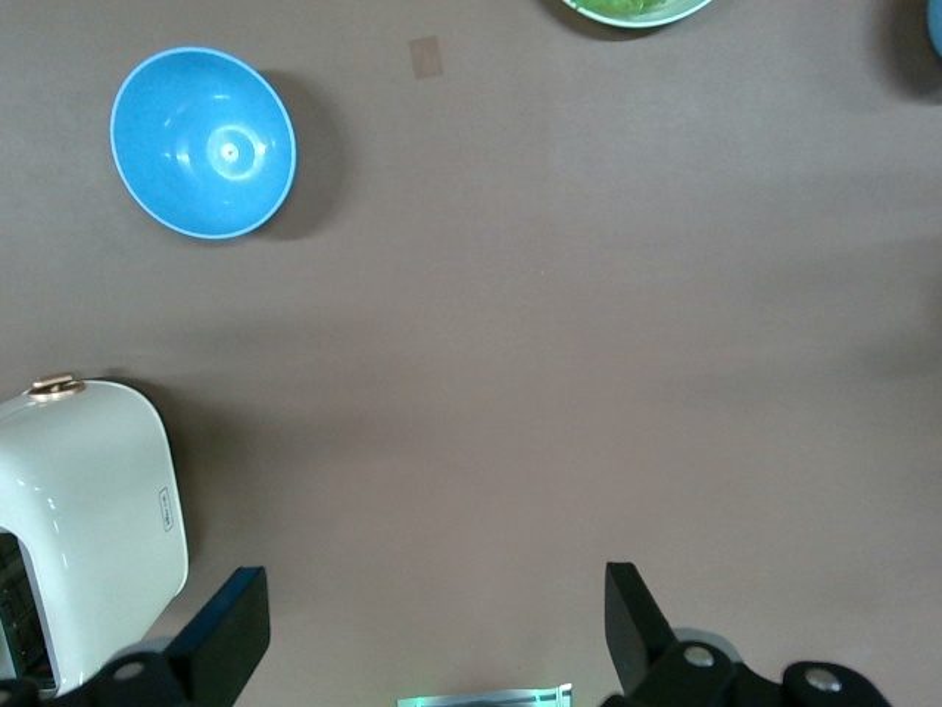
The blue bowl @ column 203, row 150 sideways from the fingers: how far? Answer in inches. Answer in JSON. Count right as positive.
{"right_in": -8.4}
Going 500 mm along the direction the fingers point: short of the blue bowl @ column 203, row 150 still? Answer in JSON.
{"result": false}
